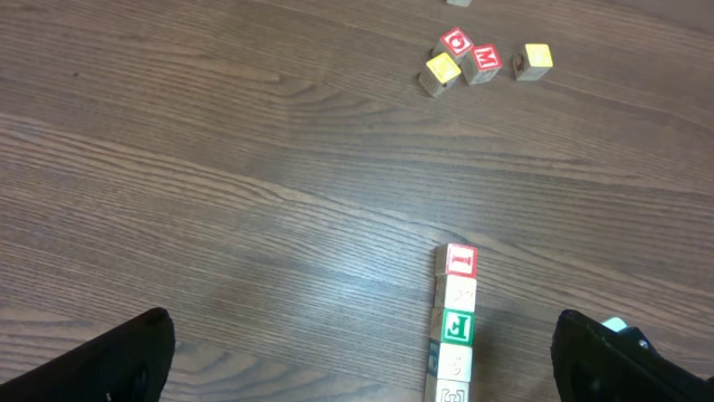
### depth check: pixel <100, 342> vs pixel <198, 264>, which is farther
Pixel <198, 264>.

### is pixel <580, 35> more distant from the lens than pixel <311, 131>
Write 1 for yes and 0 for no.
1

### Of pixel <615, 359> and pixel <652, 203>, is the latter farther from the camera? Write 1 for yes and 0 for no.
1

